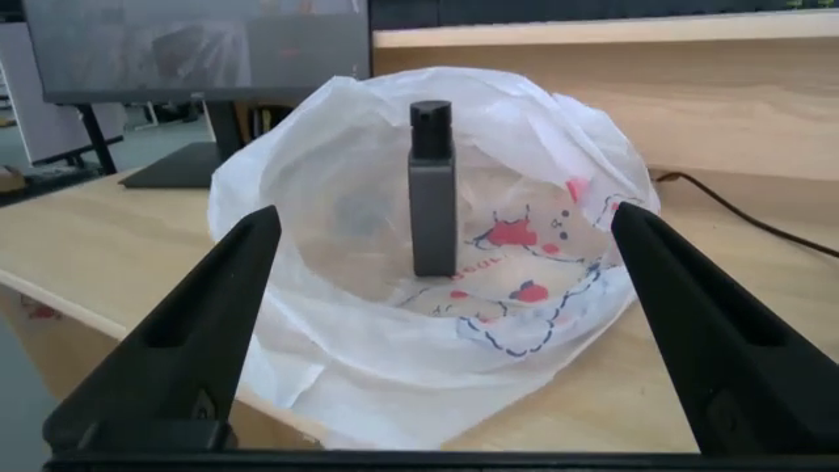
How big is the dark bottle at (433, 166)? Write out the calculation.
Actual span ≈ 13.8 cm
Edge pixels: (433, 101), (433, 275)
Span in the image = 275 − 101 = 174 px
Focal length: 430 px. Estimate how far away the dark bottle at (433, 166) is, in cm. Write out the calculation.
Depth = focal length × actual span / span in the image = 430 × 13.8 / 174 = 34.1 cm
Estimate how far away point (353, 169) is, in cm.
38.2
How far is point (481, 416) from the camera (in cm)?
22.1
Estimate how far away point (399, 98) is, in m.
0.354
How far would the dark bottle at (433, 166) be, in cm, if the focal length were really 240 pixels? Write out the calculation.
Depth = focal length × actual span / span in the image = 240 × 13.8 / 174 = 19.0 cm
